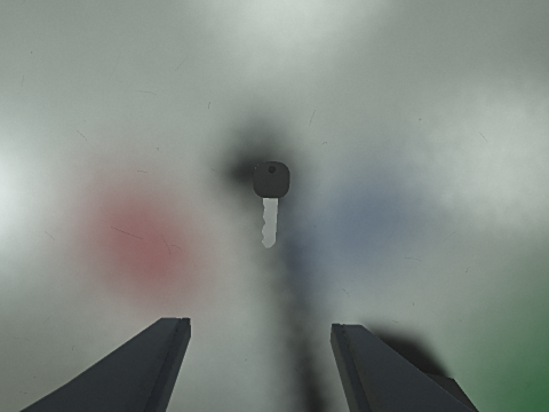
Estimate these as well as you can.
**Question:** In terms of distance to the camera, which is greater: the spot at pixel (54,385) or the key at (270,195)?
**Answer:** the spot at pixel (54,385)

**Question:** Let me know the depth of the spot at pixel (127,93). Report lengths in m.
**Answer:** 0.16m

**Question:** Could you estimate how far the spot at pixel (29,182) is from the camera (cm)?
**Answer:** 17cm

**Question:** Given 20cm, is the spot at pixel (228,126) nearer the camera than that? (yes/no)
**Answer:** yes

